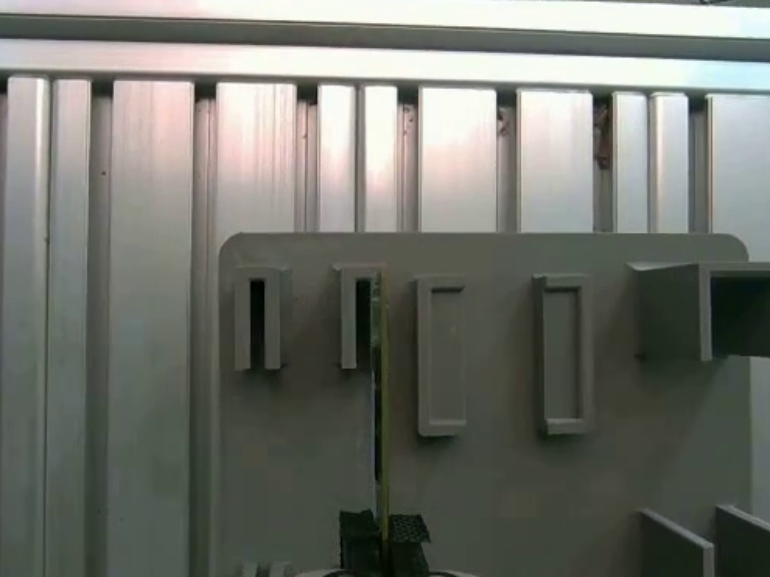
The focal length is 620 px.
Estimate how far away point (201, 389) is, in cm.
23.7
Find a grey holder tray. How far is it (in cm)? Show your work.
Location: (571, 367)
Endpoints: (221, 439), (749, 439)
Size in pixels = 749 - 221 = 528 px
True size ≈ 20.5 cm
Depth = focal length * true size / size in pixels = 620 * 20.5 / 528 = 24.1 cm
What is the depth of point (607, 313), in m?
0.237
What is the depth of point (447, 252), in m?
0.234
